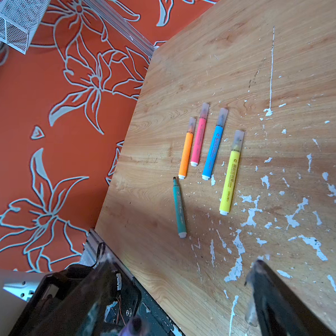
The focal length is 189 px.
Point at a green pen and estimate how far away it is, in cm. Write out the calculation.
Pixel: (178, 208)
Edges: (175, 176), (183, 237)
Size in pixels = √((183 − 175)² + (237 − 176)²) = 62 px
Physical size ≈ 12.2 cm
Distance = focal length × physical size / size in pixels = 189 × 12.2 / 62 = 37.2 cm
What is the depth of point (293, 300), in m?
0.067
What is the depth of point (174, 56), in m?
0.633
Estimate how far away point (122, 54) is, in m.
0.766
